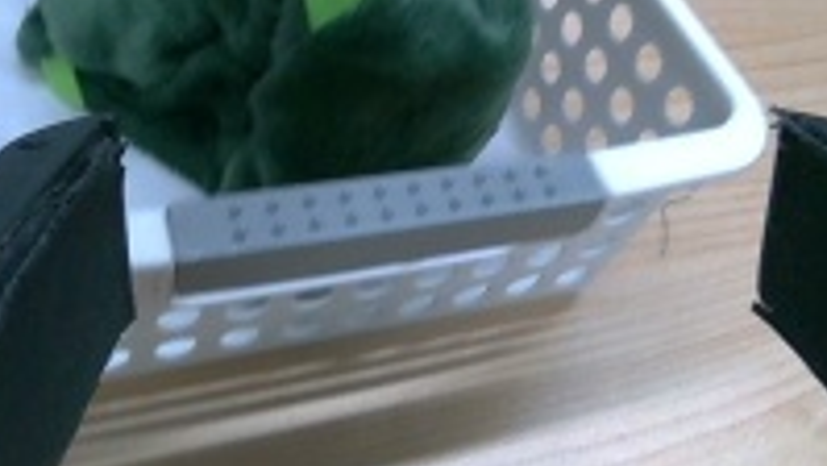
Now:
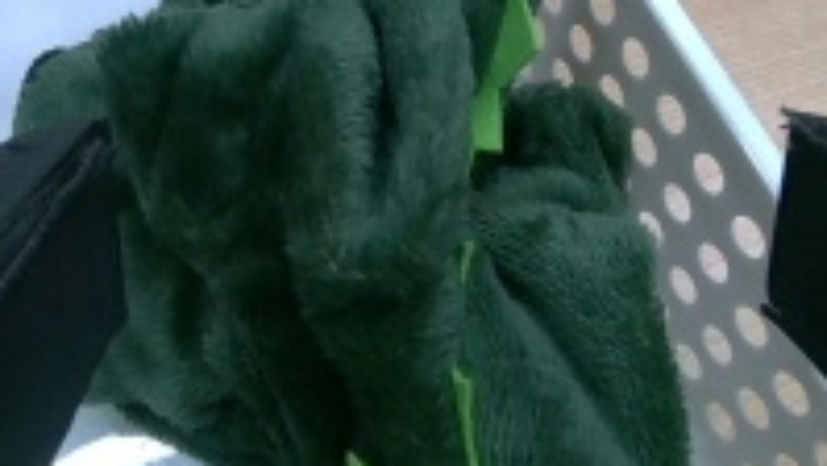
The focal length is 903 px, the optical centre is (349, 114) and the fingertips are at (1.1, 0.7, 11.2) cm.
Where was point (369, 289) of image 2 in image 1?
out of view
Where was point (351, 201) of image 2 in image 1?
out of view
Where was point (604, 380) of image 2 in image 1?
out of view
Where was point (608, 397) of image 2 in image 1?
out of view
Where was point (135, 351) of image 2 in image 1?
[126, 7]
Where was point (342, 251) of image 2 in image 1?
out of view
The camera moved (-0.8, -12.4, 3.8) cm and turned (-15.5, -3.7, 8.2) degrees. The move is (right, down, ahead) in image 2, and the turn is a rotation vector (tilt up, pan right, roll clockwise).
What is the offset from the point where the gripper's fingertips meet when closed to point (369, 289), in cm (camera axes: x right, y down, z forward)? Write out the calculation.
In image 1: out of view, so can't triangulate
Estimated depth ~ 11.8 cm
Right of the camera = (x - centre x) * depth / focal length = (369 - 349) * 11.8 / 903 = 0.3 cm
Down from the camera = (y - centre y) * depth / focal length = (289 - 114) * 11.8 / 903 = 2.3 cm
From the fingertips = (right, down, depth) - fingertips = (0.3, 2.3, 11.8) - (1.1, 0.7, 11.2) = (-0.8, 1.6, 0.6) cm
Would the fingertips close on that exact spot? maybe
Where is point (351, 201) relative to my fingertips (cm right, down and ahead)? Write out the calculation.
In image 1: out of view, so can't triangulate
Estimated depth ~ 12.3 cm
Right of the camera = (x - centre x) * depth / focal length = (351 - 349) * 12.3 / 903 = 0.0 cm
Down from the camera = (y - centre y) * depth / focal length = (201 - 114) * 12.3 / 903 = 1.2 cm
From the fingertips = (right, down, depth) - fingertips = (0.0, 1.2, 12.3) - (1.1, 0.7, 11.2) = (-1.1, 0.5, 1.1) cm
Would the fingertips close on that exact spot? maybe
